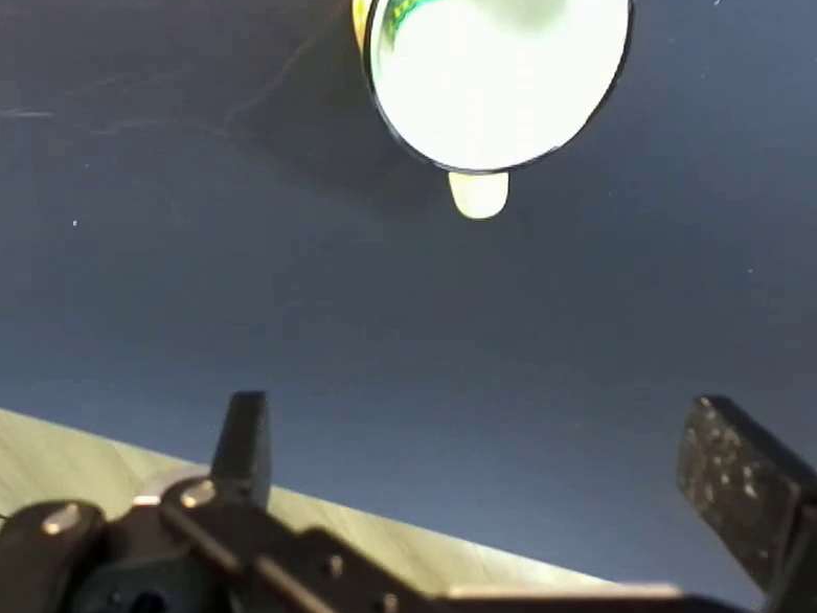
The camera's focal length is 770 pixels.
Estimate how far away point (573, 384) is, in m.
0.468
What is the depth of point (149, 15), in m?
0.334
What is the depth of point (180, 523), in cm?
10.8
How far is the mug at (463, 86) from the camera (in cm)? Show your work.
Real span ≈ 8.9 cm
Endpoints: (369, 86), (612, 86)
Span in pixels = 612 − 369 = 243 px
Depth = focal length × real span ÷ span in pixels = 770 × 8.9 ÷ 243 = 28.2 cm
